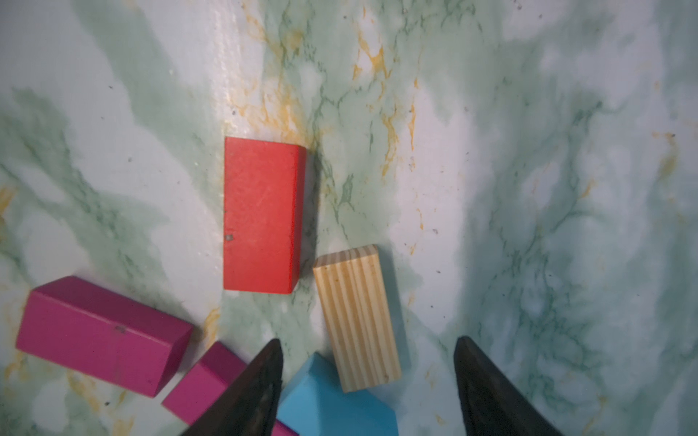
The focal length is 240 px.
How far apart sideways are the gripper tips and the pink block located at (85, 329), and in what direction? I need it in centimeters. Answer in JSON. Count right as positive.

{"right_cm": -11.8}

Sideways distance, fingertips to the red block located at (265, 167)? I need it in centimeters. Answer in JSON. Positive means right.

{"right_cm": -3.9}

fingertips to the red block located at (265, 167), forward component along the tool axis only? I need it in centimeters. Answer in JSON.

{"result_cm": 3.2}

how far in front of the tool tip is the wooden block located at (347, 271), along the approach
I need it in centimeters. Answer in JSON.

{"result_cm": 2.3}

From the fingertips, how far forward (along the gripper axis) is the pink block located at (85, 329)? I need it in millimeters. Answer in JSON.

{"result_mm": 8}

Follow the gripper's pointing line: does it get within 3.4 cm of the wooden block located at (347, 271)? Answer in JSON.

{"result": true}

